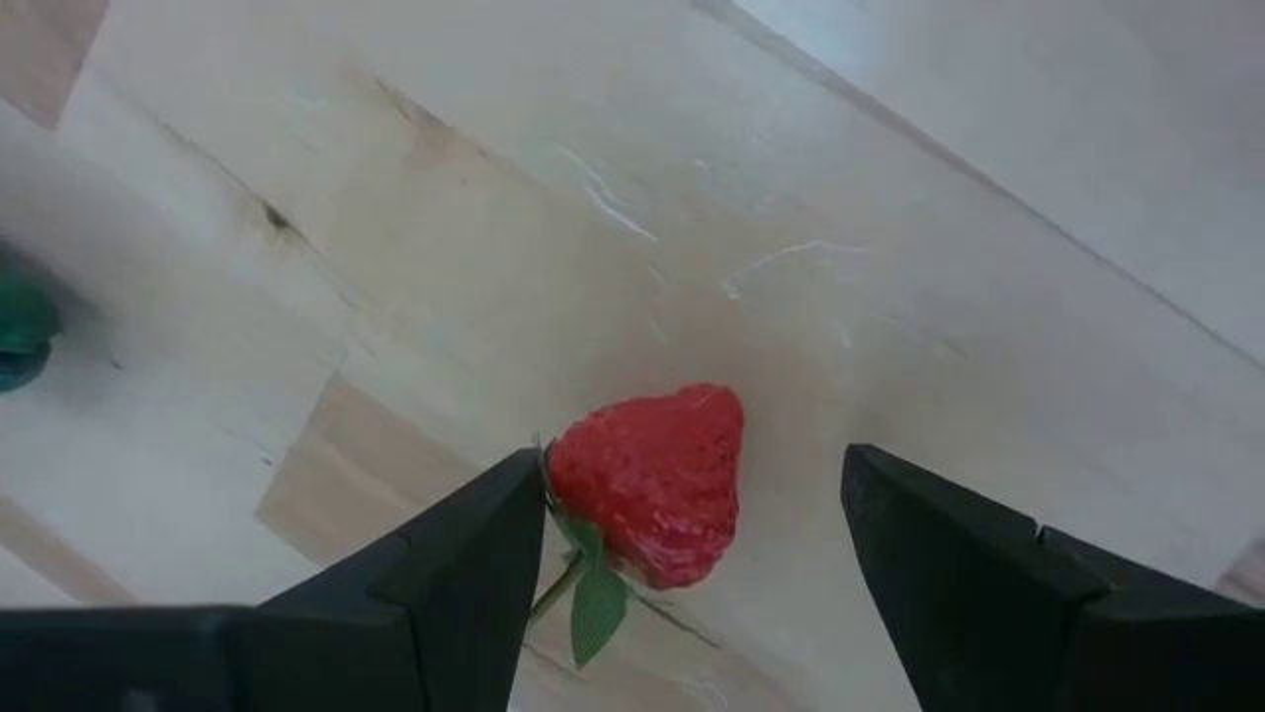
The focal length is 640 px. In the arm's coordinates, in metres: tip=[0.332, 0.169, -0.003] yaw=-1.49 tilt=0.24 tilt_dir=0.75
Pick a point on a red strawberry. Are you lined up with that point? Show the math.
Red strawberry: at (643, 461)
Spot straight below the gripper: (696, 468)
Offset right in the picture ≈ -0.007 m
Offset up in the picture ≈ 0.006 m
Picture right, in the arm's axes = (cos(yaw), sin(yaw)) = (cos(-1.49), sin(-1.49)) = (0.081, -0.997)
Picture up, in the arm's axes = (-sin(yaw), cos(yaw)) = (0.997, 0.081)
Move = offset right * picture right + offset up * picture up = -0.007 * (0.081, -0.997) + 0.006 * (0.997, 0.081) = (0.005, 0.007) m
New position = tip + move = (0.332, 0.169) + (0.005, 0.007) = (0.337, 0.176) m
Distance to move = sqrt(0.005^2 + 0.007^2) = 0.009 m
Lined up (within 0.02 m)? 0.009 < 0.02, so yes
